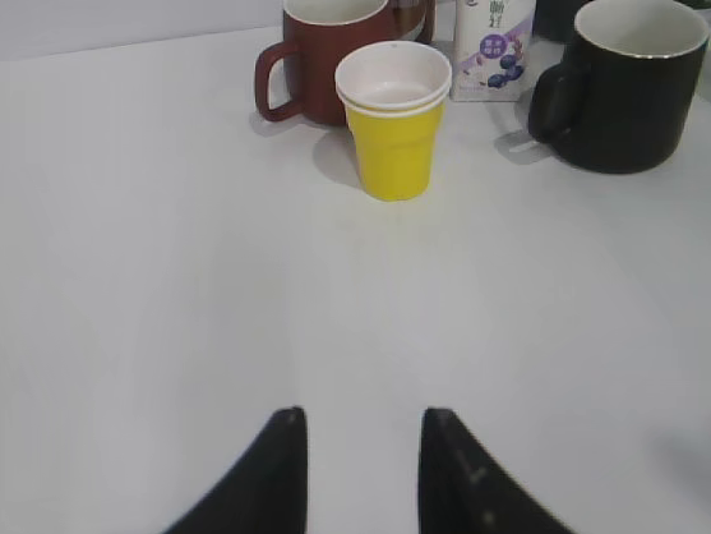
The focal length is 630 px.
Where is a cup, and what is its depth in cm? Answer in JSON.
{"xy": [608, 107], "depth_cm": 39.9}
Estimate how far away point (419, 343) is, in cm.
34.5
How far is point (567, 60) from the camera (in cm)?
41.1
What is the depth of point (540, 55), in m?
0.533
